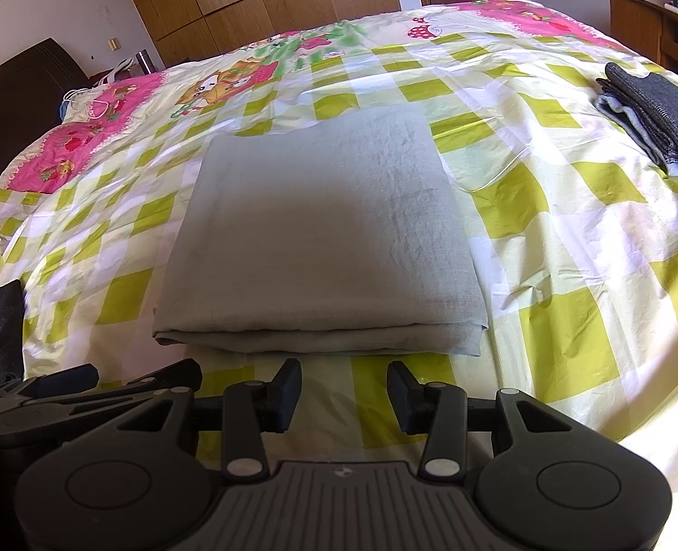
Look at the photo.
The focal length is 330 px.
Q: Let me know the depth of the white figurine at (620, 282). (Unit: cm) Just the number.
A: white figurine not visible
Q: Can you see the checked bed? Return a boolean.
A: true
